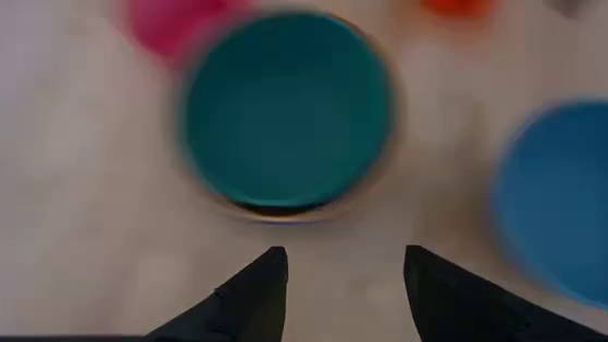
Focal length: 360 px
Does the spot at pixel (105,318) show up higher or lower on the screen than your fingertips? lower
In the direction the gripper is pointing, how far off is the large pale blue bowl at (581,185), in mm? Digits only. 194
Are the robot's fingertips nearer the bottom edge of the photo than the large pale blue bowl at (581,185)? yes
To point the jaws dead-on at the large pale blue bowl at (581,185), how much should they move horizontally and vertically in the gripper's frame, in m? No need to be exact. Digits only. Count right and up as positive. 0.22, -0.04
